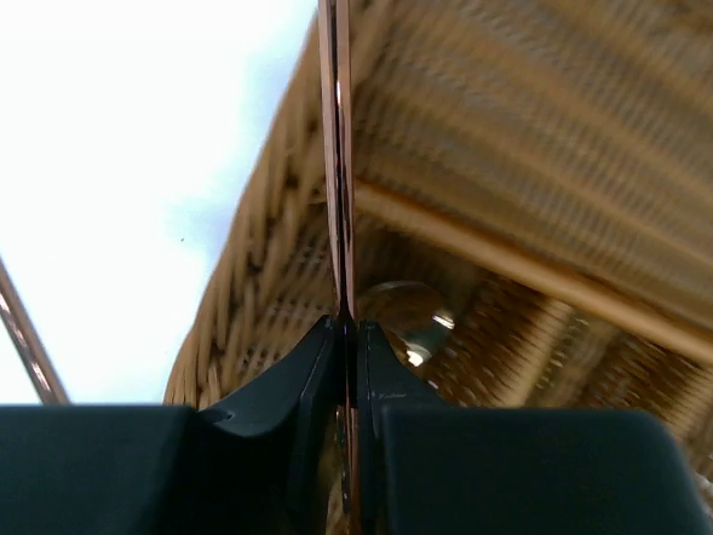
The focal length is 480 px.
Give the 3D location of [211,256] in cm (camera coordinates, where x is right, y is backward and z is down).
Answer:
(-5.7, -18.9, -0.4)

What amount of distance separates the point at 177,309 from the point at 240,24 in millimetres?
109

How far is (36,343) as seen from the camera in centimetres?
18.7

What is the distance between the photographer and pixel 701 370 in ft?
0.604

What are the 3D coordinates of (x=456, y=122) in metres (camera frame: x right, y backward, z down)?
(0.038, -0.180, -0.055)

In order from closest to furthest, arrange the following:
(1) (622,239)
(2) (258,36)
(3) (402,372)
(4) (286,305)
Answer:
(3) (402,372) → (2) (258,36) → (4) (286,305) → (1) (622,239)

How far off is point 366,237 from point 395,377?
0.327 ft

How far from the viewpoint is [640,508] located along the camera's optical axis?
0.095 feet

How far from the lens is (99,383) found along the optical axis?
0.199 metres

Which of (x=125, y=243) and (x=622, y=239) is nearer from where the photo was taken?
(x=125, y=243)

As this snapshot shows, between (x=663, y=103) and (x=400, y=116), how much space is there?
111 millimetres

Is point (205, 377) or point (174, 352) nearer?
point (205, 377)

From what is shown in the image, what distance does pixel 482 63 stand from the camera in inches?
6.84

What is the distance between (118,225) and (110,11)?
72mm

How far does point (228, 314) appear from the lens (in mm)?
134

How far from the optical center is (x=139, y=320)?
0.192 m

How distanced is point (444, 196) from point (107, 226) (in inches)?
5.08

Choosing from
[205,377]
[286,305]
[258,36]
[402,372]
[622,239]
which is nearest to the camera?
[402,372]

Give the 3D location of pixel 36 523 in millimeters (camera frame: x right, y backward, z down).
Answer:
(-20, -29, 16)

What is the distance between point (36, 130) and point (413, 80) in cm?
13.1

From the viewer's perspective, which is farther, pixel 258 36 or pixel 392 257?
pixel 392 257

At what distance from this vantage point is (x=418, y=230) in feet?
0.440

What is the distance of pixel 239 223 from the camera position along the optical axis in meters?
0.127
